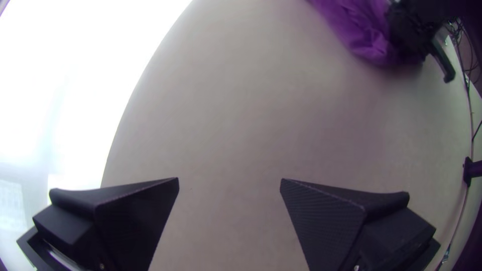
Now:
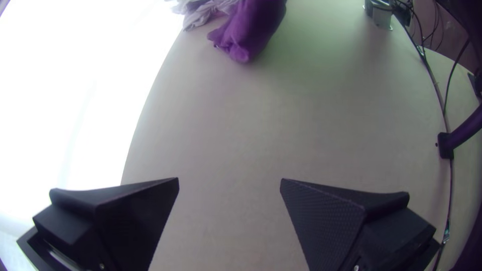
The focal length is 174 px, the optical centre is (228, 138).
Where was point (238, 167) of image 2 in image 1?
[292, 114]
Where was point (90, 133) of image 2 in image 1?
[99, 53]
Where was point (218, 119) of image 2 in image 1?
[272, 53]
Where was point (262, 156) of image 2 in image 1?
[325, 109]
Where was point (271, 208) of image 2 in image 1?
[325, 173]
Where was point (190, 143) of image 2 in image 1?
[230, 74]
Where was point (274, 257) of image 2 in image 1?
hidden
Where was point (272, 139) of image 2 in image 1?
[337, 93]
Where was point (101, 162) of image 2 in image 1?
[104, 88]
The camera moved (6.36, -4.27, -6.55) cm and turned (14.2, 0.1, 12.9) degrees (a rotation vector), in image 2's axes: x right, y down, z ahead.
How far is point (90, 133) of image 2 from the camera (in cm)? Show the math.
In image 1: (99, 53)
Lens distortion: too large to triangulate
Depth ≈ 42.0 cm
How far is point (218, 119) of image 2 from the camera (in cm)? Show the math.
In image 1: (272, 53)
Lens distortion: too large to triangulate
Depth ≈ 33.4 cm
